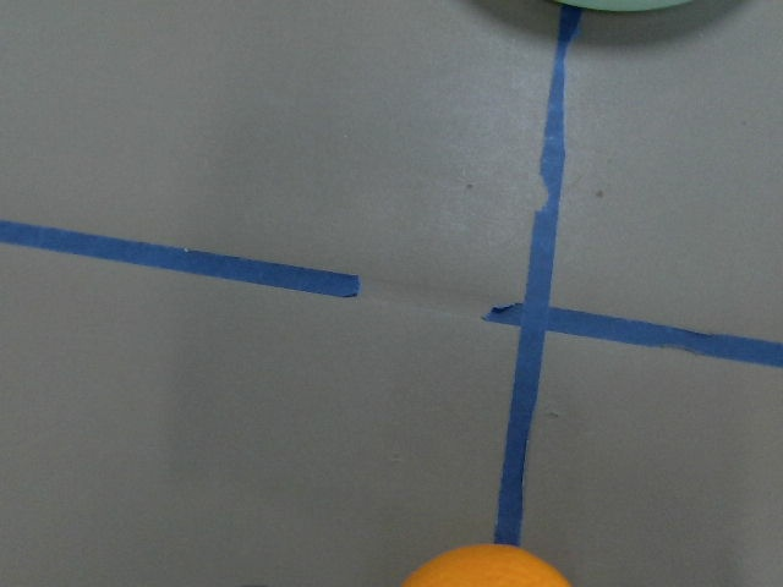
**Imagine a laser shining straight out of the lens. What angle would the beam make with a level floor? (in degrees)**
77°.

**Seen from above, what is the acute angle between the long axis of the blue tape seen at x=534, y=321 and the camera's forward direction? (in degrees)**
15°.

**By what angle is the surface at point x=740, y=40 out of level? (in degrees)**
0°.

